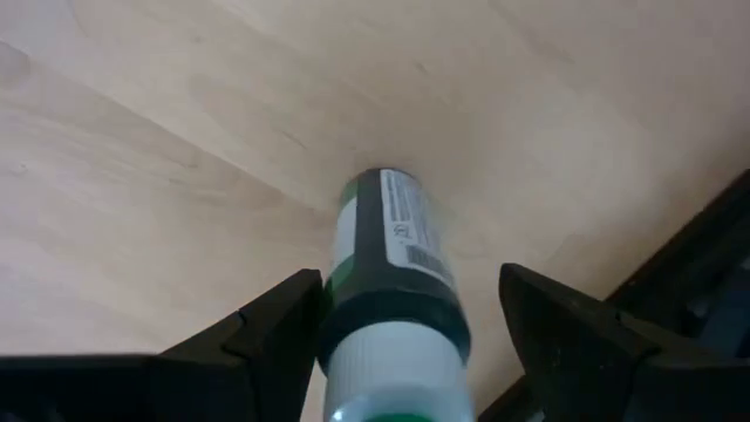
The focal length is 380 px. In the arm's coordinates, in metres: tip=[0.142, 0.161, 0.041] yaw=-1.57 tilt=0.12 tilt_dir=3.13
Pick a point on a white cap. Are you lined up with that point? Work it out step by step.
White cap: at (396, 371)
Going straight down, the gripper lands at: (403, 197)
Error right in the image ≈ -0.007 m
Error up in the image ≈ 0.013 m, ignoring height (the point only appears below the landing spot because of the viewpoint)
Image right, in the arm's axes = (cos(yaw), sin(yaw)) = (cos(-1.57), sin(-1.57)) = (0.001, -1.000)
Image up, in the arm's axes = (-sin(yaw), cos(yaw)) = (1.000, 0.001)
Move = error right × image right + error up × image up = -0.007 × (0.001, -1.000) + 0.013 × (1.000, 0.001) = (0.013, 0.007) m
New position = tip + move = (0.142, 0.161) + (0.013, 0.007) = (0.155, 0.168) m
Length of the move = √(0.013² + 0.007²) = 0.015 m
Lined up (within 0.02 m)? 0.015 < 0.02, so yes
